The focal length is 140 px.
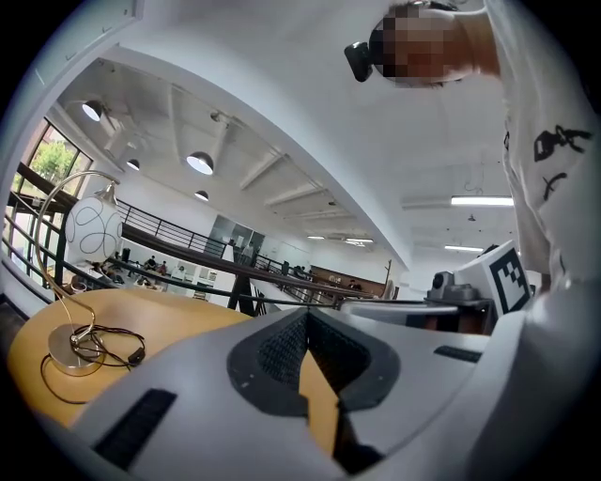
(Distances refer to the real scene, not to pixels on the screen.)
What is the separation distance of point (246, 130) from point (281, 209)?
367.4 centimetres

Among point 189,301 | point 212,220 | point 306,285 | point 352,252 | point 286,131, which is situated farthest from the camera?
point 352,252

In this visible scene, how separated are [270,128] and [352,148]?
1415 millimetres

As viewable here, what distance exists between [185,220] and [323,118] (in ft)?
18.608

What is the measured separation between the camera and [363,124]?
5.559 ft

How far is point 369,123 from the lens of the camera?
1664 millimetres

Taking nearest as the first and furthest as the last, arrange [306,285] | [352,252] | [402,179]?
[306,285] → [402,179] → [352,252]

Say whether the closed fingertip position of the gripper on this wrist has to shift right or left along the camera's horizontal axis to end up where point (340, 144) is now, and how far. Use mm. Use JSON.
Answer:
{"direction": "right", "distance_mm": 501}

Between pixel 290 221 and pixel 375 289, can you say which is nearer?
pixel 375 289

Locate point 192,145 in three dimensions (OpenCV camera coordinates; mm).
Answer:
(-3301, -2831, 3116)

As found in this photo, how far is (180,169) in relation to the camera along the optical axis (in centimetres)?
390.9

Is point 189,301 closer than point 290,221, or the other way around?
point 189,301

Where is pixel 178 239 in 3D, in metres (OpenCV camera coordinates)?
(-4.610, -0.025, 4.297)

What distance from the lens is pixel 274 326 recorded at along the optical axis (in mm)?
77

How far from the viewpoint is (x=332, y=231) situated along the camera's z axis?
6394mm

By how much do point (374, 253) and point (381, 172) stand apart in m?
4.043

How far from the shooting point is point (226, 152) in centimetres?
350.6

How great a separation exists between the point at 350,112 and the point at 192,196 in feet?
18.686

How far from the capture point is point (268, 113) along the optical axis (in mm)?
969

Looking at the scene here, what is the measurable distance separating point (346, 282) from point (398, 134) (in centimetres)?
579.4

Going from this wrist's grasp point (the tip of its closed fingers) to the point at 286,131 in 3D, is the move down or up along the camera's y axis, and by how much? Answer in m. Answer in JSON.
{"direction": "up", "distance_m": 1.028}

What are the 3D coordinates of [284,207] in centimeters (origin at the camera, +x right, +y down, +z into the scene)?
(-77.7, -136.8, 580.6)

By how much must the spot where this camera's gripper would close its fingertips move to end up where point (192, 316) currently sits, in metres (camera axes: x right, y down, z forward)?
(-0.508, 0.293, 0.388)

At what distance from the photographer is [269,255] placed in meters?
6.295

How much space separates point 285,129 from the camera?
1.082 meters

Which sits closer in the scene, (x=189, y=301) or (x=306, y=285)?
(x=189, y=301)

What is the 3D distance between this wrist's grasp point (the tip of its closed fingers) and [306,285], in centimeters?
136.9
